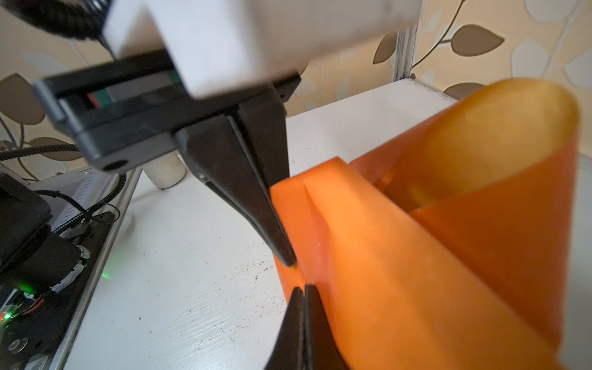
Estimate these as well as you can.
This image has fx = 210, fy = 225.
Q: Depth check: which is nearer the camera, point (139, 348) or point (343, 80)?
A: point (139, 348)
Q: Estimate how far point (147, 193) lies from point (417, 39) in the physical scene. No need to be exact. Say it as you would aloud.
A: seventy-three centimetres
Q: Pick the nearer of point (132, 129) and point (417, 39).
A: point (132, 129)
Q: Guess how far point (147, 193) is from the lens. No need to be exact. Say it as you would aloud.
A: forty-one centimetres
